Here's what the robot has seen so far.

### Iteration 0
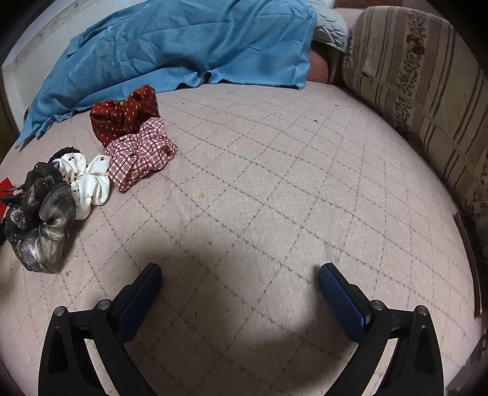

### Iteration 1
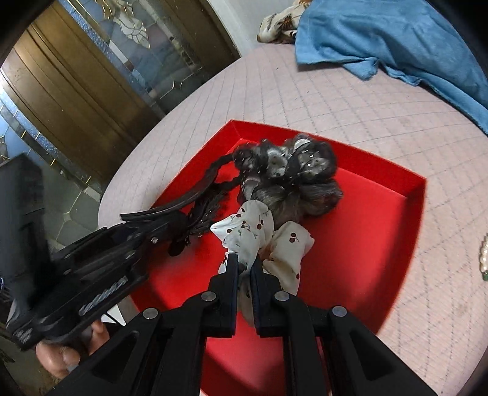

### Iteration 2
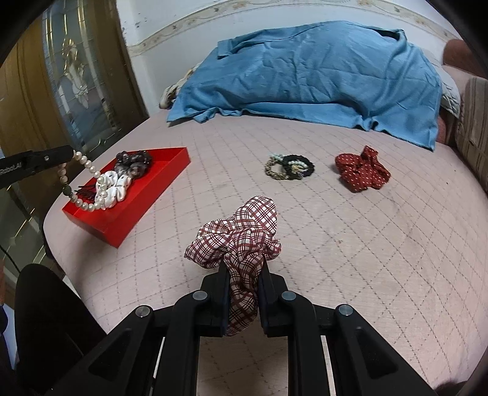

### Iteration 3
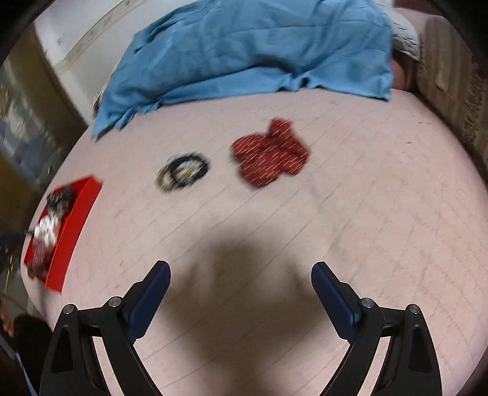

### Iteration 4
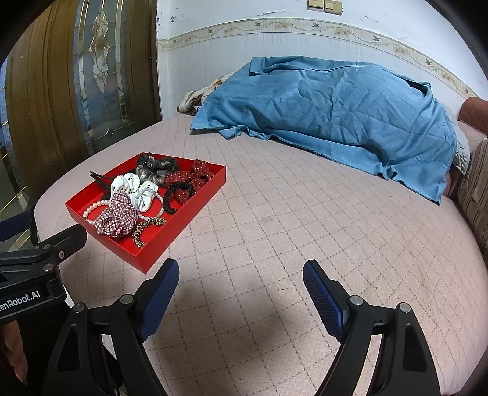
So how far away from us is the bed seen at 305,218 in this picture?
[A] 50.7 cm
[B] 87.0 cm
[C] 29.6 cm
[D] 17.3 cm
[C]
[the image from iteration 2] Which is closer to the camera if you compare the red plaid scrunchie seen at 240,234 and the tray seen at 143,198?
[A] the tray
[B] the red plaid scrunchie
[B]
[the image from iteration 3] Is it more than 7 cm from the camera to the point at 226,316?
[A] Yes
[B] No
[A]
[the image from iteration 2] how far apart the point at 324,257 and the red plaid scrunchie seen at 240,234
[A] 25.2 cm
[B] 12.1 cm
[B]
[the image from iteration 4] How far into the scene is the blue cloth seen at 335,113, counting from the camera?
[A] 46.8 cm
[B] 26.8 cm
[A]
